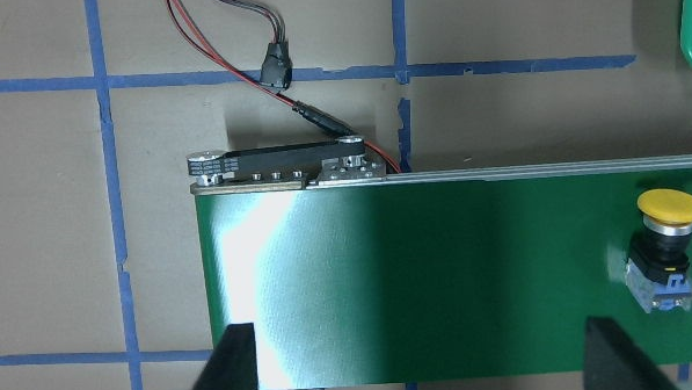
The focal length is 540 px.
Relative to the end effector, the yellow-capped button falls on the right.
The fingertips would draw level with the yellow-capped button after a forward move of 0.198 m.
